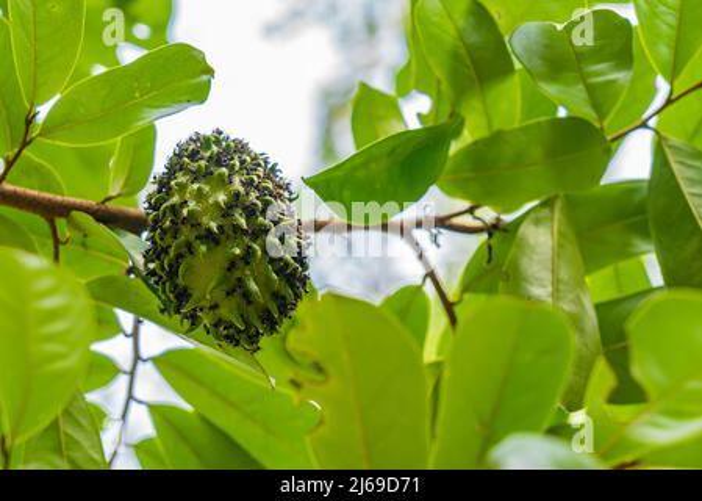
Need to know the nearer one: the green leaf near (x=555, y=282) or point (x=646, y=429). Answer in a sentence.
Comparing the green leaf near (x=555, y=282) and point (x=646, y=429), the smaller distance from the camera belongs to point (x=646, y=429).
Guess how far point (x=535, y=2) is from the lens. I need it in inches. Answer in a sentence.
The camera is separated from point (x=535, y=2) by 30 in.
Depth estimate for the green soursop fruit near (x=225, y=240), please. I need it in inches. Answer in a sentence.
The range from the camera to the green soursop fruit near (x=225, y=240) is 27 in.
What distance separates point (x=172, y=282) from the camera in inches? Answer in a sentence.
From the viewpoint of this photo, point (x=172, y=282) is 27 in away.
The green leaf near (x=555, y=282) from the green soursop fruit near (x=225, y=240), distance in inches? Answer in a sentence.
The distance from the green leaf near (x=555, y=282) to the green soursop fruit near (x=225, y=240) is 6 in.
Distance from camera to point (x=463, y=86): does it exceed 69 in?
No.
Any idea how far point (x=172, y=282) is from point (x=535, y=2) in inches? Answer in a sentence.
A straight line from point (x=172, y=282) to point (x=535, y=2) would be 10 in long.
